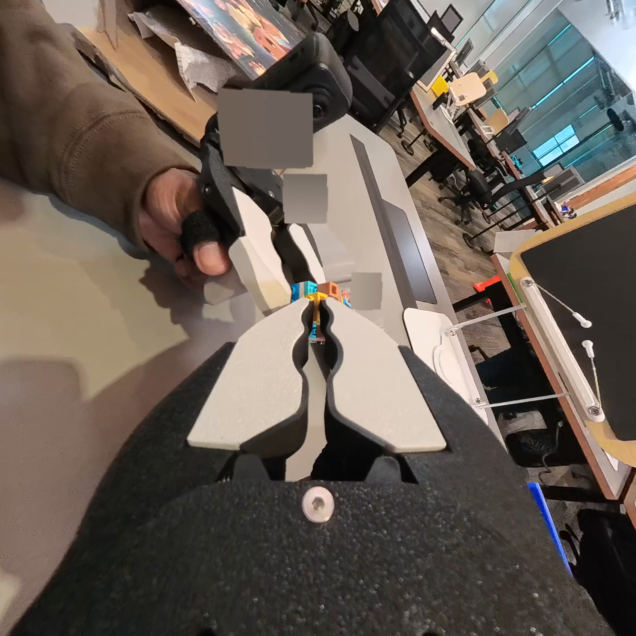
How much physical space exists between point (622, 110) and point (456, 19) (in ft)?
11.405

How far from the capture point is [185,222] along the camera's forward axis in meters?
0.163

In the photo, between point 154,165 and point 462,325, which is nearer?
point 154,165

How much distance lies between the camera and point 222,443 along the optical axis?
2.51 inches

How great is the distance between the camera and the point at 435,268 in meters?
0.628

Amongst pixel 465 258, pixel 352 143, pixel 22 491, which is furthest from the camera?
pixel 465 258

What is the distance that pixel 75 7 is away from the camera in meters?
0.316

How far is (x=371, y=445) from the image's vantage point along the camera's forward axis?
66 mm

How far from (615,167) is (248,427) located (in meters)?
6.902

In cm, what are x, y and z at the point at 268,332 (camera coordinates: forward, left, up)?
(10.1, 1.9, -0.6)

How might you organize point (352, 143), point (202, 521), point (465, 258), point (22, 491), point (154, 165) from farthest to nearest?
point (465, 258), point (352, 143), point (154, 165), point (22, 491), point (202, 521)

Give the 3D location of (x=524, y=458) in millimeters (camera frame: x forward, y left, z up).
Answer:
(1623, -1259, -855)

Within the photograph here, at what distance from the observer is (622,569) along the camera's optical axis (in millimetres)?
1290

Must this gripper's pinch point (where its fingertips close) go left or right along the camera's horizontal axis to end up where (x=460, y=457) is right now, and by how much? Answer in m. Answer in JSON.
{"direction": "right", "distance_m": 0.034}

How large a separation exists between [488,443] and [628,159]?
706.6 cm

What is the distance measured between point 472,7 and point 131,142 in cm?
744.4

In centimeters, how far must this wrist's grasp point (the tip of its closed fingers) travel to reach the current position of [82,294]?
19.9

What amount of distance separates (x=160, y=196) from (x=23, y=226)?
0.120 metres

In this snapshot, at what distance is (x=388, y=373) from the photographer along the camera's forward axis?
0.278ft

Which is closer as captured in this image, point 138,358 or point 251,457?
point 251,457

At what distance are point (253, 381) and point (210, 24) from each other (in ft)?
1.540

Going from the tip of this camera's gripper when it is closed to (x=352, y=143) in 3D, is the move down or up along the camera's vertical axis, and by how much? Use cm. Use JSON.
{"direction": "up", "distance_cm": 40.3}

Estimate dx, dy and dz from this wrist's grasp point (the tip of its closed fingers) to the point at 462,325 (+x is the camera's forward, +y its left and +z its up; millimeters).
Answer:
(348, -267, -23)

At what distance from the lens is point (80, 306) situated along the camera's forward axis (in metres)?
0.209

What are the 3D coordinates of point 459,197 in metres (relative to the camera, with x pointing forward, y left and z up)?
(3.741, -1.981, 1.688)

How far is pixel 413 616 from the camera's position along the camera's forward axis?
3.8 centimetres
